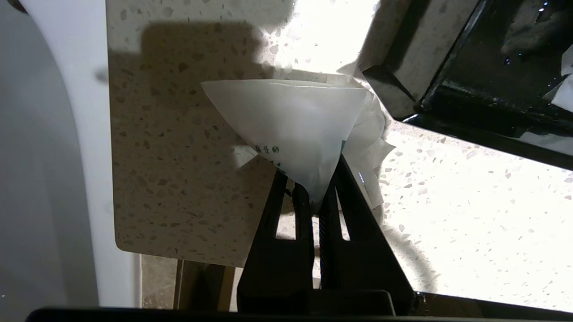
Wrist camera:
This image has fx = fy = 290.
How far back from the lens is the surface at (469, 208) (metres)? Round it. About 0.16 m.
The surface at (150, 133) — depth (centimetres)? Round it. Maybe 13 cm.
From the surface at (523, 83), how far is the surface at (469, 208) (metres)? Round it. Roughly 0.08 m in a straight line.
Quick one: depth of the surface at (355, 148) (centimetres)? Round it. About 13 cm.
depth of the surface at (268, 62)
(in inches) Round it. 4 in from the camera.
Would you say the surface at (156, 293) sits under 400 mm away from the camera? no
